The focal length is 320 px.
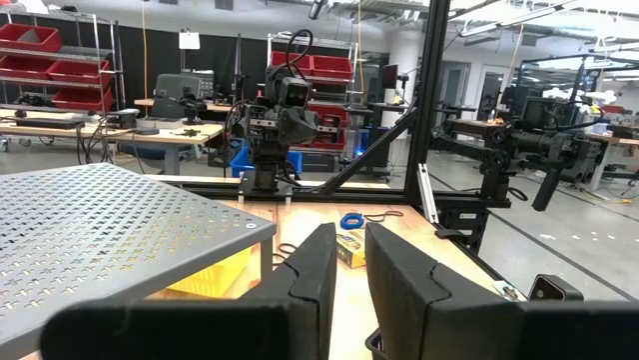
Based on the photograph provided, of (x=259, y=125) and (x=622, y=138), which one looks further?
(x=622, y=138)

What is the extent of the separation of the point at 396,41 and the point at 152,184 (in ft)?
15.431

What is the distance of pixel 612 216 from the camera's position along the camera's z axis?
3.524 m

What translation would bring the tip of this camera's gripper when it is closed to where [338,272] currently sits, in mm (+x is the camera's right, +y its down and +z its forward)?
(15, 114, 373)

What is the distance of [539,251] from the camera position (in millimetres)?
2545

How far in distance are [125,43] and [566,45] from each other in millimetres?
5623

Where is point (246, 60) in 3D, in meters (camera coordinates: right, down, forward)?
(-0.917, -1.477, 3.889)

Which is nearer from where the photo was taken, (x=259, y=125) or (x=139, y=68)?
(x=259, y=125)

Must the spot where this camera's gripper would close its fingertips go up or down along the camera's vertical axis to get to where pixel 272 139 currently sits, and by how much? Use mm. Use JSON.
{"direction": "up", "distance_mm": 115}

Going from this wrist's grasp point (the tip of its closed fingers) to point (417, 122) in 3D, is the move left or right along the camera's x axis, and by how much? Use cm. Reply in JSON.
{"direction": "right", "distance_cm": 21.4}

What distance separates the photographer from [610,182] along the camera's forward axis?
4.757 meters

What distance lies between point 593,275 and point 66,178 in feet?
9.351

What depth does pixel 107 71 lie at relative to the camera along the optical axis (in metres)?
3.404

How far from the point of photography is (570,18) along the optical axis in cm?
423.8

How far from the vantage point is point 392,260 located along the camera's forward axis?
0.251ft

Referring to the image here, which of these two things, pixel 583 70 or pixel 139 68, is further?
pixel 583 70

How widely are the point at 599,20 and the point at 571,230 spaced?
10.239ft

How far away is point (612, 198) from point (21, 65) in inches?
276.36

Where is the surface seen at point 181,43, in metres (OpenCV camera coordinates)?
(-1.620, -1.603, 3.692)

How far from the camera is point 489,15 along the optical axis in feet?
14.207

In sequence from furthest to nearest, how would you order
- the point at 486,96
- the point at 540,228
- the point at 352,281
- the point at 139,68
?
1. the point at 486,96
2. the point at 139,68
3. the point at 540,228
4. the point at 352,281

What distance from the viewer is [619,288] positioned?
6.875ft

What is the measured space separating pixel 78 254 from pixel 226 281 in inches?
8.44

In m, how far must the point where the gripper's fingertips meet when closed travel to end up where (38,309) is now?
0.174

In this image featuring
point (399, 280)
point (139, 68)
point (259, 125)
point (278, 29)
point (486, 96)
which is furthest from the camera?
point (486, 96)

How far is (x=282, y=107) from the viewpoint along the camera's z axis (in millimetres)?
611

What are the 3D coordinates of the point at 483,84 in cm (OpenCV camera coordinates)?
(232.1, -141.5, 461.6)
